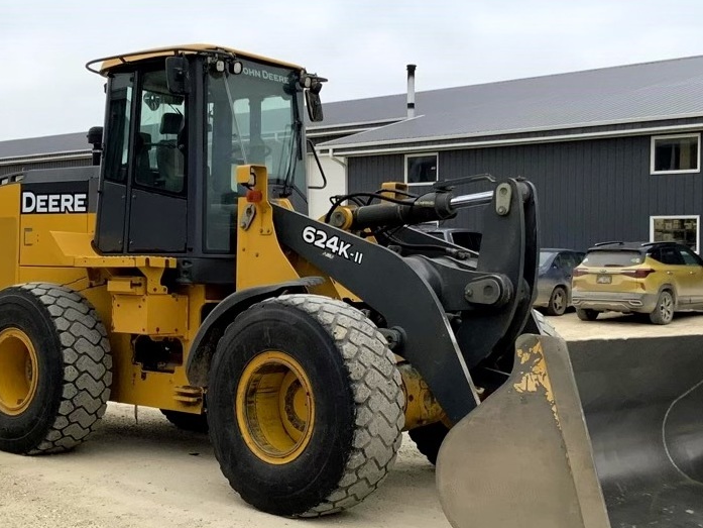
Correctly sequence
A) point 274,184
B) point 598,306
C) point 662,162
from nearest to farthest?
1. point 274,184
2. point 598,306
3. point 662,162

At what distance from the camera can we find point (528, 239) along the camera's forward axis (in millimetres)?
5952

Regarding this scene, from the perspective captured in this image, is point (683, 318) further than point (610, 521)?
Yes

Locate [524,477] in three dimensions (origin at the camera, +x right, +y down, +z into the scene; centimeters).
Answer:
(79, 97, 468)

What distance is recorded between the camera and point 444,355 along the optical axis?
222 inches

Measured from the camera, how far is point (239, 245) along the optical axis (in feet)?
22.1

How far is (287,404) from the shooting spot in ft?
19.8

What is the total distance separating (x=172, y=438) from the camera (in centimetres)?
814

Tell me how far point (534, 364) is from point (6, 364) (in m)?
4.55

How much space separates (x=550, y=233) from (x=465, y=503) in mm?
21102

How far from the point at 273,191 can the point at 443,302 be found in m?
1.71

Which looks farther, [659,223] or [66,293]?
[659,223]

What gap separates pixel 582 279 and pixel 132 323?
1324cm

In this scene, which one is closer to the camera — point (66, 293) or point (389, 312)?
point (389, 312)

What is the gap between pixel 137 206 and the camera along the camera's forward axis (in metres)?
7.19

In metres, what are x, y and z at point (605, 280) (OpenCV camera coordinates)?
(4.60, 0.29, 18.74)

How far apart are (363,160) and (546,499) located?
24265 millimetres

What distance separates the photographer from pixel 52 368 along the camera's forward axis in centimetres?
702

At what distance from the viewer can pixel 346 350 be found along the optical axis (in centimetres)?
534

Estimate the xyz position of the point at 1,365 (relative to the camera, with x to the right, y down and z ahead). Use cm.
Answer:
(-264, 77, 762)

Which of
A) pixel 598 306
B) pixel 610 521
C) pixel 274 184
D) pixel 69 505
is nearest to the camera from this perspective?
pixel 610 521

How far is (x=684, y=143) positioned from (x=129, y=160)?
1837 cm

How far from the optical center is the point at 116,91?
744 cm
